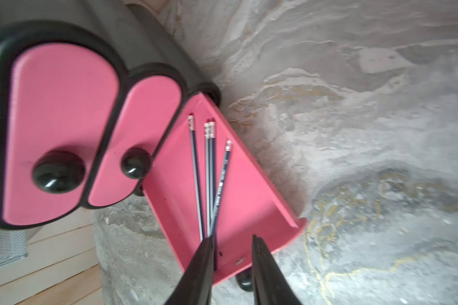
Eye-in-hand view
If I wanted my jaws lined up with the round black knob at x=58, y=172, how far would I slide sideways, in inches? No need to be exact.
Left: 5 in.
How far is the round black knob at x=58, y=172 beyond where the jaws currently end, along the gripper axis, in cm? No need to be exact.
4 cm.
